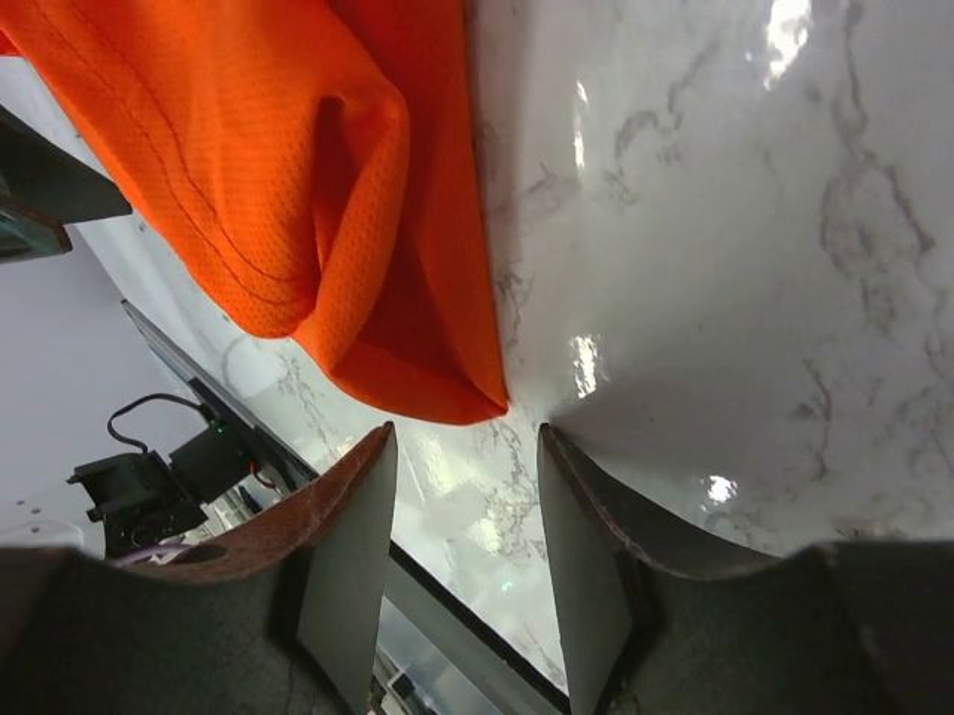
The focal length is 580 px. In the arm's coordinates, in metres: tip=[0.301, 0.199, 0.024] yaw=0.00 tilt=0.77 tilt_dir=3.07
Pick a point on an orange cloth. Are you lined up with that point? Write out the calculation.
Orange cloth: at (286, 137)
Going straight down, the gripper lands at: (486, 422)
Offset right in the picture ≈ -0.012 m
Offset up in the picture ≈ 0.084 m
Picture right, in the arm's axes = (cos(yaw), sin(yaw)) = (cos(0.00), sin(0.00)) = (1.000, 0.000)
Picture up, in the arm's axes = (-sin(yaw), cos(yaw)) = (0.000, 1.000)
Move = offset right × picture right + offset up × picture up = -0.012 × (1.000, 0.000) + 0.084 × (0.000, 1.000) = (-0.012, 0.084) m
New position = tip + move = (0.301, 0.199) + (-0.012, 0.084) = (0.289, 0.283) m
Length of the move = √((-0.012)² + 0.084²) = 0.085 m
Lined up (within 0.02 m)? 0.085 ≥ 0.02, so no
